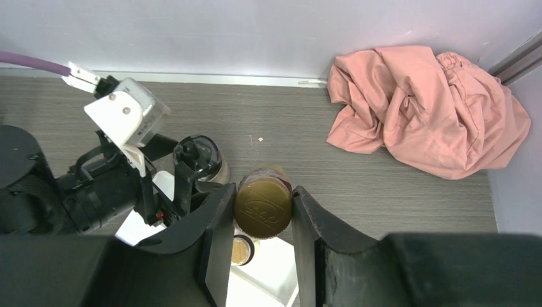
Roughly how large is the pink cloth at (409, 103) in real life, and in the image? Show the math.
True size ~ 32.0 cm
Opposite edges: (328, 81), (525, 136)
Size in pixels = sqrt((525 - 328)**2 + (136 - 81)**2) = 205 px
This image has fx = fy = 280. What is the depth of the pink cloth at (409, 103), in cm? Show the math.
Depth = focal length * true size / size in pixels = 280 * 32.0 / 205 = 43.7 cm
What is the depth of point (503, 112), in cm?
39.6
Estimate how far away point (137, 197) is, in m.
0.272
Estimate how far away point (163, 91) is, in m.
0.511
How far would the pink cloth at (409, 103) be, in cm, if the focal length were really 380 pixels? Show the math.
Depth = focal length * true size / size in pixels = 380 * 32.0 / 205 = 59.3 cm
